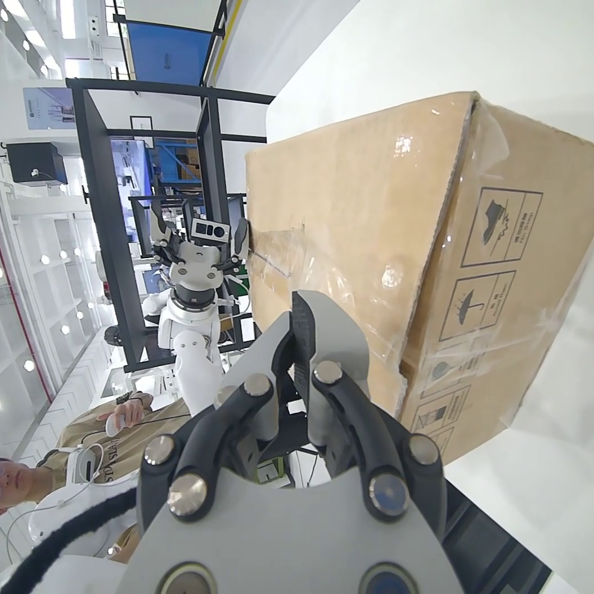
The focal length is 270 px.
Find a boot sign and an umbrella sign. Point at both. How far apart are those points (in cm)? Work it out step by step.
Boot sign: pixel (505, 223), depth ≈ 11.5 cm
Umbrella sign: pixel (471, 306), depth ≈ 13.0 cm
Gap across the image ≈ 3.9 cm
Depth gap = 13.0 - 11.5 = 1.5 cm
Distance = sqrt(gap across the image^2 + depth gap^2) = sqrt(3.9^2 + 1.5^2) = 4.2 cm
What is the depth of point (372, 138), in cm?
12.9
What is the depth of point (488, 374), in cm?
17.3
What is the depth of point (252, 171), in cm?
30.9
